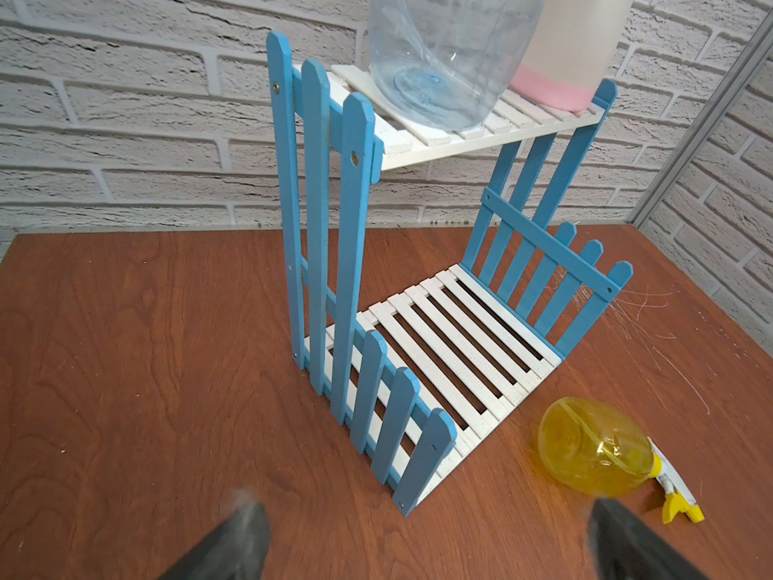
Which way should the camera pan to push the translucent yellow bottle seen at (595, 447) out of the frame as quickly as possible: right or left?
left
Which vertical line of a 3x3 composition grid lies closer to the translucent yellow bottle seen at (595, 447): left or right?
right
